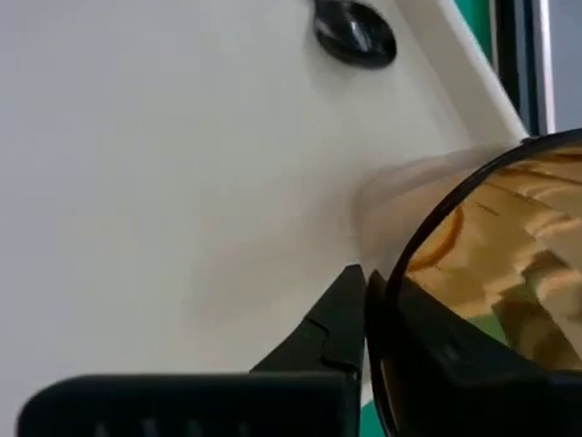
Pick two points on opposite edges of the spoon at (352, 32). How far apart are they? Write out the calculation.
Actual span: about 4.6 cm
Endpoints: (313, 23), (395, 42)
Span in the image = sqrt((395 - 313)^2 + (42 - 23)^2) = 84 px
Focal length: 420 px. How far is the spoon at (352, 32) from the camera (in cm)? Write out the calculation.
Depth = focal length * actual span / span in the image = 420 * 4.6 / 84 = 23.0 cm
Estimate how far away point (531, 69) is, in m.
0.248
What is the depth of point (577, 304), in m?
0.129
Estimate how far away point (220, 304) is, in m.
0.221
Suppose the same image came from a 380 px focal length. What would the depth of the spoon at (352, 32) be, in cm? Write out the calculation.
Depth = focal length * actual span / span in the image = 380 * 4.6 / 84 = 20.8 cm
